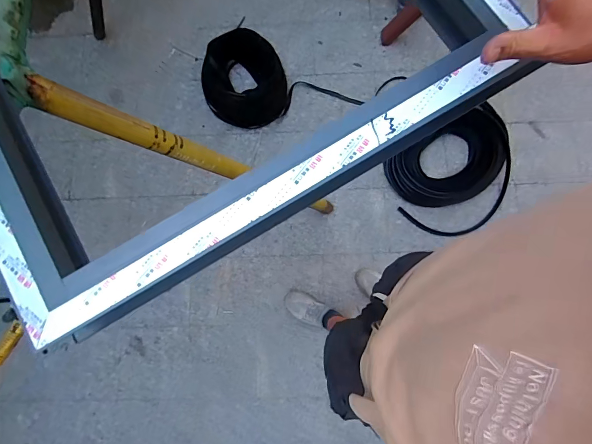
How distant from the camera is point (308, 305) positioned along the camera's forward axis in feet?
4.766

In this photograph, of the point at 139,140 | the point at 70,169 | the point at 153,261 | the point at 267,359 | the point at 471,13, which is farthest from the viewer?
the point at 70,169

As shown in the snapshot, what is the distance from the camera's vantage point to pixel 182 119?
66.56 inches

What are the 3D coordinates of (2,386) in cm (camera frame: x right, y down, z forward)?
(-123.4, 69.4, 146.5)

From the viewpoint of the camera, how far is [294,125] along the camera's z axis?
5.499 ft

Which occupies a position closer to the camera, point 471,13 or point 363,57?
point 471,13

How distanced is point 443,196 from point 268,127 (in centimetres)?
86.5

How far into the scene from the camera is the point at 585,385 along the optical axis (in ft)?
0.598

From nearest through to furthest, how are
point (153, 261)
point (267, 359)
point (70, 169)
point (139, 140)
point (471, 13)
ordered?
1. point (153, 261)
2. point (471, 13)
3. point (139, 140)
4. point (267, 359)
5. point (70, 169)

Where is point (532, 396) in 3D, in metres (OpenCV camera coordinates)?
(0.138, 0.102, 0.203)

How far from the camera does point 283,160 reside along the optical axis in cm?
161.0

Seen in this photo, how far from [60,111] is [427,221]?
140.4 cm

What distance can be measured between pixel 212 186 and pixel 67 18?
1.224m

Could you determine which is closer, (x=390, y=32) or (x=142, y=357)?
(x=142, y=357)

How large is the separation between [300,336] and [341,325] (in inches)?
21.01

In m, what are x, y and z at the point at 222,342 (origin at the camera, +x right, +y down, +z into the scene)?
(-0.316, 0.518, 1.495)

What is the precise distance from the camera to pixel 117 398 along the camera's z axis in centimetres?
145.4

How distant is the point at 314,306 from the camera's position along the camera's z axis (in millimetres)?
1406

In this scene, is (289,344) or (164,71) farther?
(164,71)

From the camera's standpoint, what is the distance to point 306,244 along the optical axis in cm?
157.2

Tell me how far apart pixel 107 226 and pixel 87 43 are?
1013mm

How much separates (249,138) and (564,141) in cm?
153.0

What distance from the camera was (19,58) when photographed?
22.57 inches
